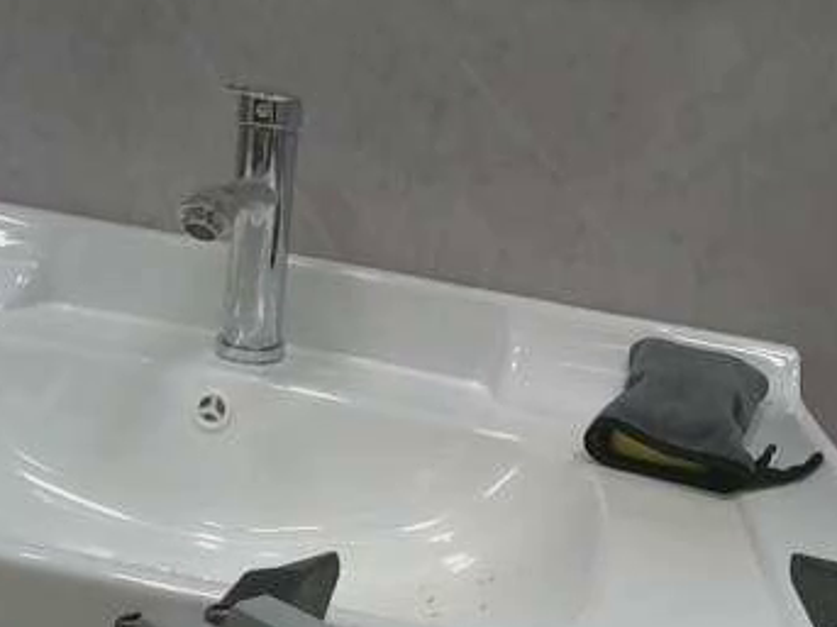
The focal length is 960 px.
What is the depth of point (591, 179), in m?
0.72
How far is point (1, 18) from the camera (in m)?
0.74
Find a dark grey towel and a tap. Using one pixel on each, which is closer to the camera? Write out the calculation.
Dark grey towel: pixel (674, 425), depth ≈ 58.1 cm
Tap: pixel (252, 320), depth ≈ 68.8 cm
Comparison: 58.1 < 68.8
Closer to the camera: dark grey towel
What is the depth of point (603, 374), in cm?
70.0
